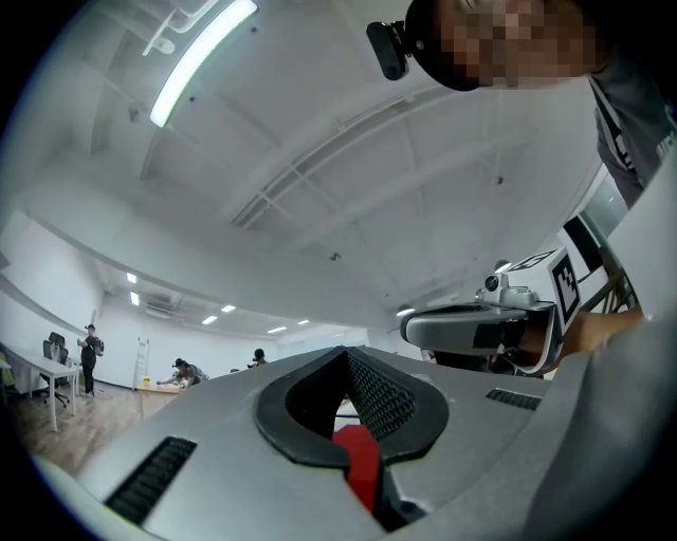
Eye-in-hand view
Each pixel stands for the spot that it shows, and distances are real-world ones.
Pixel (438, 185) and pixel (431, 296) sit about 6.05 metres from each other.
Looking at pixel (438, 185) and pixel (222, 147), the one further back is pixel (438, 185).
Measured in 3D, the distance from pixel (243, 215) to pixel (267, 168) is 0.92 metres.
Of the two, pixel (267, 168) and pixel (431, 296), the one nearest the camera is pixel (267, 168).
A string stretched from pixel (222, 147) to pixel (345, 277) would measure 4.62 metres.
